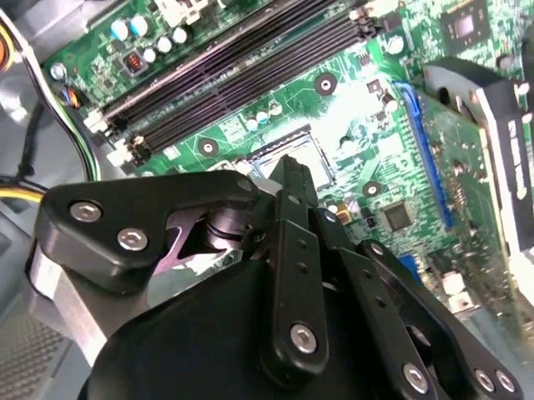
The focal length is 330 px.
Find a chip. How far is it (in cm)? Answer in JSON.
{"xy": [397, 217], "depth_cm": 22.2}
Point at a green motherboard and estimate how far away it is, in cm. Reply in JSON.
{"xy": [340, 117], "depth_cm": 18.5}
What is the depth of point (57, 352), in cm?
12.9
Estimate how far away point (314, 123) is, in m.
0.188
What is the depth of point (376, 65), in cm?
17.0
